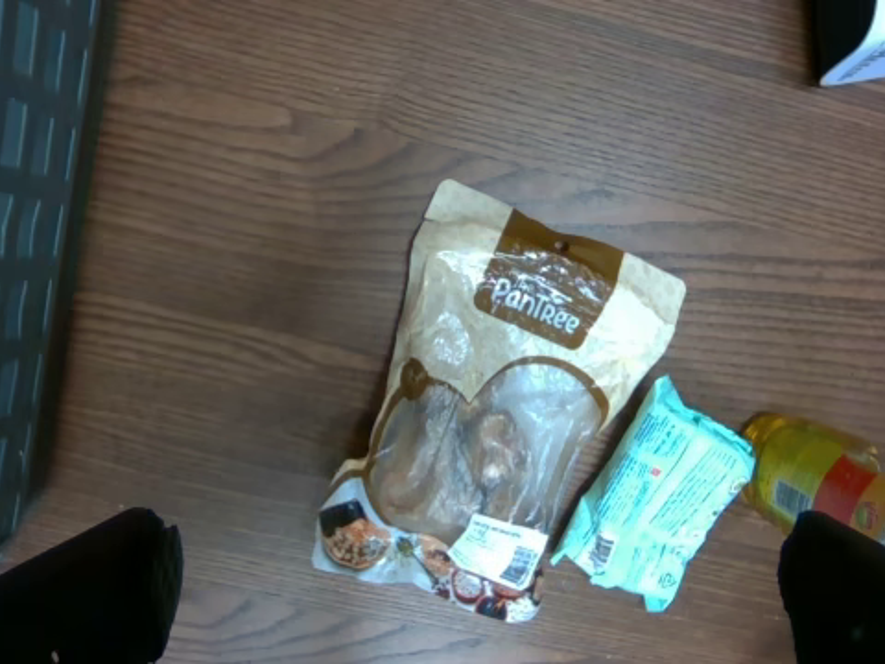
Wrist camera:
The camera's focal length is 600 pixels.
Consider two statements: the teal packet near (675, 473) is to the right of the white barcode scanner near (882, 37), and the teal packet near (675, 473) is to the left of the white barcode scanner near (882, 37). Which statement fails, the second claim or the first claim? Return JSON.

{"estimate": "the first claim"}

In a top-bottom mirrored copy of this photo, which side shows the white barcode scanner near (882, 37), right or left? Return JSON.

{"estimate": "right"}

A graduated filter darkens the photo progressively toward its bottom edge. Which of the teal packet near (675, 473) or the white barcode scanner near (882, 37) gets darkened more? Return JSON.

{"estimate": "the teal packet"}

Which direction, right or left, do you sweep the teal packet near (675, 473) to get it closer to the gripper, as the camera sees it? Return JSON.

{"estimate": "left"}

